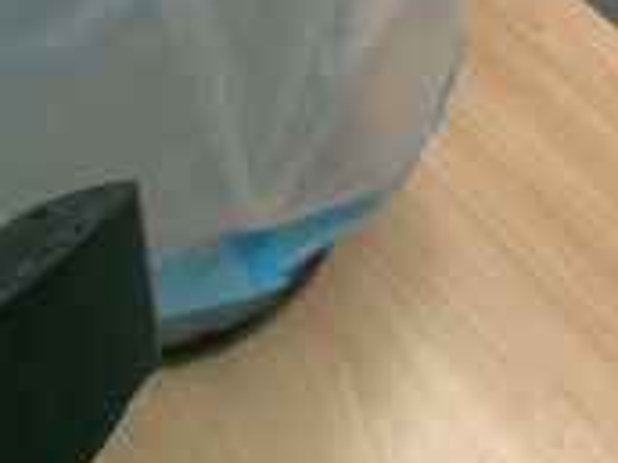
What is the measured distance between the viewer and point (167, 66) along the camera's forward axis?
162mm

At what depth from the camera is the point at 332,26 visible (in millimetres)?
193

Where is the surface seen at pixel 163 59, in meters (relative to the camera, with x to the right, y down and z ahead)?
(-0.028, -0.034, 0.160)

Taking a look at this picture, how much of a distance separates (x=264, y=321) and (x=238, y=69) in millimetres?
229

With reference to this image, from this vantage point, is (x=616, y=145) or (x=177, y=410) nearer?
(x=177, y=410)

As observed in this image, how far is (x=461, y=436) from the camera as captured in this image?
356mm

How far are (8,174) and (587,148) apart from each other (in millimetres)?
331

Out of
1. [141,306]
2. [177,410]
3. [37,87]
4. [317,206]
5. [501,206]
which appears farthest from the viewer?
[501,206]

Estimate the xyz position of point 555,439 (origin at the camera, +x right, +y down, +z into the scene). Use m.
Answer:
(0.112, 0.095, 0.351)

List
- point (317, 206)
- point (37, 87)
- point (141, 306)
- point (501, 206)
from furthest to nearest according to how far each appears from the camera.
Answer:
point (501, 206) → point (317, 206) → point (37, 87) → point (141, 306)

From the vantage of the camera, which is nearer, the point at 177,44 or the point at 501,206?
the point at 177,44

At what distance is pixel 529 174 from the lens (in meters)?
0.419

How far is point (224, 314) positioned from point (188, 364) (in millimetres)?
34

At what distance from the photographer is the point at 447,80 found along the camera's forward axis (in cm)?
28.1

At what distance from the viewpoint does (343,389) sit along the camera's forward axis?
0.371 meters

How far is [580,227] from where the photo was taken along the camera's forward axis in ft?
1.316

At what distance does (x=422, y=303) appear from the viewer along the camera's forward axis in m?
0.388

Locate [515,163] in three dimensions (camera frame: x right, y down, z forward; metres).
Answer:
(0.115, -0.038, 0.423)

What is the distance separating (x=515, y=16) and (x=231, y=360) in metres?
0.274

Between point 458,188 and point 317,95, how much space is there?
0.225 meters

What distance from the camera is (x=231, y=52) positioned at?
0.170 m

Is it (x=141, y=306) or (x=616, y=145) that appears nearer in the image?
(x=141, y=306)

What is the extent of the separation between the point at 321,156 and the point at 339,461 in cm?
16.9
